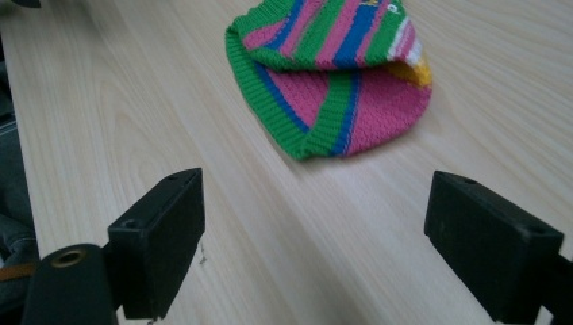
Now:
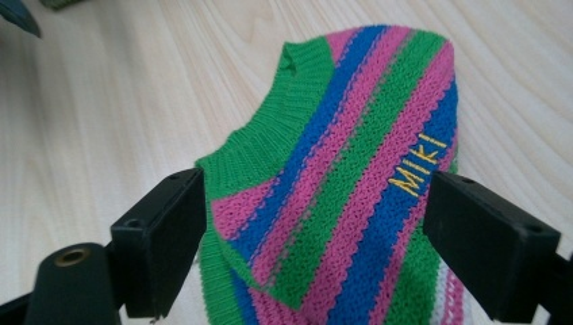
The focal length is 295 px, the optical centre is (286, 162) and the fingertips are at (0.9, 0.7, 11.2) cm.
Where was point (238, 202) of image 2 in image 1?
[263, 32]
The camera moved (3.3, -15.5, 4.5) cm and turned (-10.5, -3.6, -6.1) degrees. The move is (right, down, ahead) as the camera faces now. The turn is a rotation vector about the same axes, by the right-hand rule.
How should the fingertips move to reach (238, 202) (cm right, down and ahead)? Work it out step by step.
Match in image 1: (263, 32)
Lens distortion: small
With the camera's turn undone = (263, 32) rotated by (10.5, 3.6, 6.1) degrees = (299, -40)
Shift in y = -40 - 202 = -242 px
Pixels from centre = -40 - 162 = -202 px
Depth = (focal length * move down - pixels from centre * move ahead) / shift = (295 * (-15.5) - (-202) * 4.5) / (-242) = (-4572.5 - (-909)) / (-242) = -3663.5 / (-242) = 15.1 cm
Right of the camera = (x - centre x) * depth / focal length = (238 - 286) * 15.1 / 295 = -2.5 cm
Down from the camera = (y - centre y) * depth / focal length = (202 - 162) * 15.1 / 295 = 2.0 cm
Offset = (right, down, depth) - fingertips = (-2.5, 2.0, 15.1) - (0.9, 0.7, 11.2) = (-3.4, 1.3, 3.9) cm
Is that point where the fingertips would close? no
